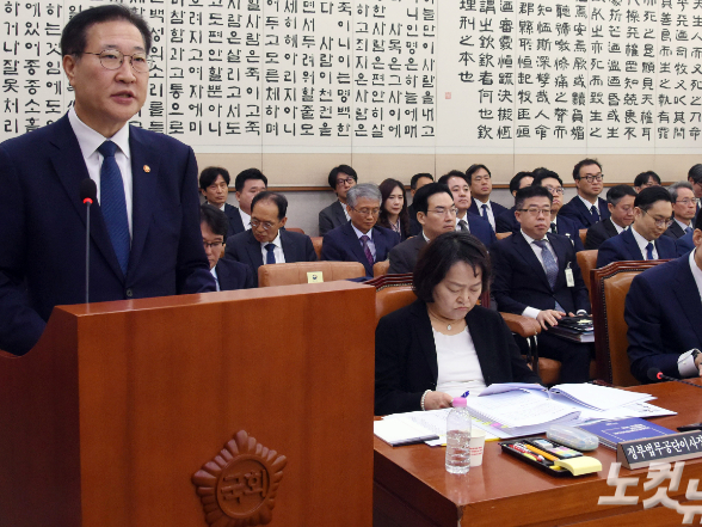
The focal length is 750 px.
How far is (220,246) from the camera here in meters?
3.46

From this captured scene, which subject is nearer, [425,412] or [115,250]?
[115,250]

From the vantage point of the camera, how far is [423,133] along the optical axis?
19.0 feet

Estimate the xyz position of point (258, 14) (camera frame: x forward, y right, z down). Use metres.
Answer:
(5.21, -0.65, -1.74)

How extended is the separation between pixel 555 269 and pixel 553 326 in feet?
1.97

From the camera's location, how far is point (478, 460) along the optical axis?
1.38m

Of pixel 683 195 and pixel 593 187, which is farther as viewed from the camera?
pixel 593 187

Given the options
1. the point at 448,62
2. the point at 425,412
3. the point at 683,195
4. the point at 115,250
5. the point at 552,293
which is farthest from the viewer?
the point at 448,62

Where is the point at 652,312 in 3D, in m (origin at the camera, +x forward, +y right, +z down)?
(2.40, 0.97, 0.16)

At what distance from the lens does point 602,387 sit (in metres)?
1.94

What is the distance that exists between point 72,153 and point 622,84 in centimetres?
606

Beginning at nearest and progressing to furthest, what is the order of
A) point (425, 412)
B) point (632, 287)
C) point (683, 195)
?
point (425, 412)
point (632, 287)
point (683, 195)

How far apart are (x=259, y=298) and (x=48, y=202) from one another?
57cm

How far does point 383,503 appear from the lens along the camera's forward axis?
1407mm

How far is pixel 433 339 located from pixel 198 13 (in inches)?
145

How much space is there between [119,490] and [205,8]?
4754 mm

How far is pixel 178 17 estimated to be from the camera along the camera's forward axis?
5.03 meters

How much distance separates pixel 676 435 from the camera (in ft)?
4.67

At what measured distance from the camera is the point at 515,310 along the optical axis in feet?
12.0

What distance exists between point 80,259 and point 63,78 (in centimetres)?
399

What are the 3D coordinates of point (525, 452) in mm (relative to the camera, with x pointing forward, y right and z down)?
(1423, 334, 360)

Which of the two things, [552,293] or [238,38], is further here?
[238,38]

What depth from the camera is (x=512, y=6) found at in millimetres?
6054
